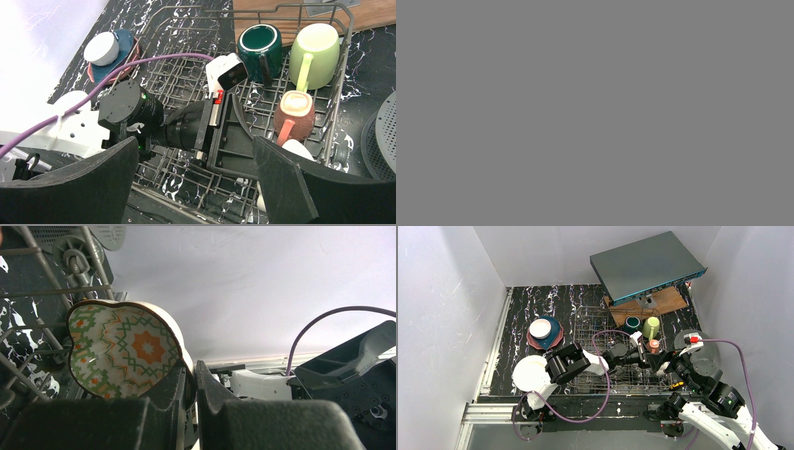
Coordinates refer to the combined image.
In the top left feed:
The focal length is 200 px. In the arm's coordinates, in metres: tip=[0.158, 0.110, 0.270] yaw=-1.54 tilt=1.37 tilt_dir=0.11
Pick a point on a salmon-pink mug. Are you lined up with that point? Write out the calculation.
Salmon-pink mug: pixel (295, 114)
Where the gripper would land, going straight down: (226, 167)
Gap right in the picture ≈ 0.093 m
Gap up in the picture ≈ 0.083 m
Picture right, in the arm's axes = (cos(yaw), sin(yaw)) = (cos(-1.54), sin(-1.54)) = (0.031, -1.000)
Picture up, in the arm's axes = (-sin(yaw), cos(yaw)) = (1.000, 0.031)
Move = gap right * picture right + gap up * picture up = 0.093 * (0.031, -1.000) + 0.083 * (1.000, 0.031) = (0.086, -0.090) m
Target = tip + move = (0.158, 0.110) + (0.086, -0.090) = (0.244, 0.020) m
Length of the move = sqrt(0.086^2 + (-0.090)^2) = 0.124 m
Lined up (within 0.02 m)? 0.124 >= 0.02, so no
